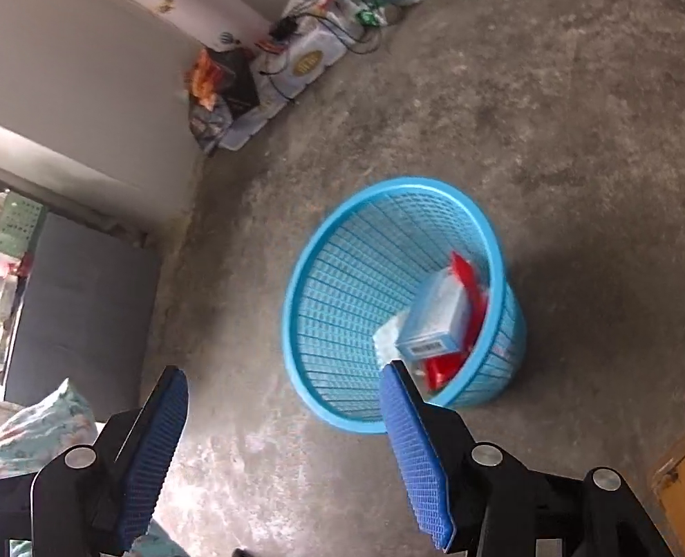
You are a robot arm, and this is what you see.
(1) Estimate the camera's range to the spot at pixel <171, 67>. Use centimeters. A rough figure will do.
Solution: 123 centimeters
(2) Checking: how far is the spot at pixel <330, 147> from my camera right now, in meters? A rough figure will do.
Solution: 0.88 meters
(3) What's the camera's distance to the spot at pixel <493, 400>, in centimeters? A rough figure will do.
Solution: 51 centimeters
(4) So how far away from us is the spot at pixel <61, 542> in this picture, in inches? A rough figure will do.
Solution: 2 inches
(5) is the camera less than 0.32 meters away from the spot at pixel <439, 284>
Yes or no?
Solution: No
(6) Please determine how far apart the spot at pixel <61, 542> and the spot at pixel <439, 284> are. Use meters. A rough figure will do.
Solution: 0.49 meters
